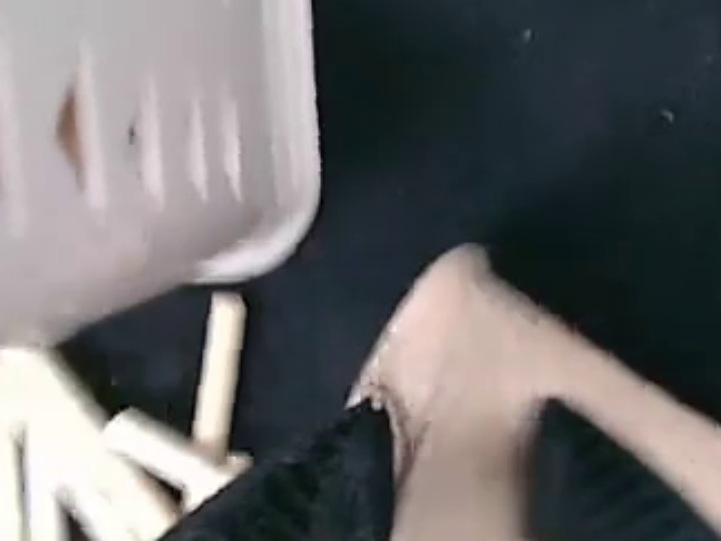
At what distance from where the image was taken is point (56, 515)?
20.4cm

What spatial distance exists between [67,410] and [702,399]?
12.0 centimetres

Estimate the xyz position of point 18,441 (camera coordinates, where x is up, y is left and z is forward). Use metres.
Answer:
(-0.034, 0.066, 0.204)

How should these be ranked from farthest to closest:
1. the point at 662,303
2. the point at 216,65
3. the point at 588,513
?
the point at 662,303 > the point at 216,65 > the point at 588,513

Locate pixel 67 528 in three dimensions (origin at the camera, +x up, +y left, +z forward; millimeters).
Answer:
(-51, 57, 205)

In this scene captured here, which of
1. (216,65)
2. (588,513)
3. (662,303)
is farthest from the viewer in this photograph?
(662,303)

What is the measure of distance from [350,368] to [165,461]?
4.1 centimetres

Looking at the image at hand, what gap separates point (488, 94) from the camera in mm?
179

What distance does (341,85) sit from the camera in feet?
0.602

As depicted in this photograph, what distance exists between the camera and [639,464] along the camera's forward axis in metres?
0.119

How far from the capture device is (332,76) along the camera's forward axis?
0.184 metres

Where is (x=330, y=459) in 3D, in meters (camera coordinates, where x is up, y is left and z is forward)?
(-0.023, 0.004, 0.123)

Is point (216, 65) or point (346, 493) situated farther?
point (216, 65)

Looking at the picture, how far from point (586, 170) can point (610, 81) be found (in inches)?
0.63

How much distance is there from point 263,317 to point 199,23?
0.219ft

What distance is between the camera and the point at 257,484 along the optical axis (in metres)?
0.117

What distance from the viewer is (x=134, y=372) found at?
198 mm

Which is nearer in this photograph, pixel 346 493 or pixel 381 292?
pixel 346 493

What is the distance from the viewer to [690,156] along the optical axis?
0.174 m

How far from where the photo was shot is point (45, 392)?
201mm

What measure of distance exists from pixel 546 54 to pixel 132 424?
0.104m

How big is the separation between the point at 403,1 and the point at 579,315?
6.4 cm

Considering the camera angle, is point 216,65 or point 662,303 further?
point 662,303
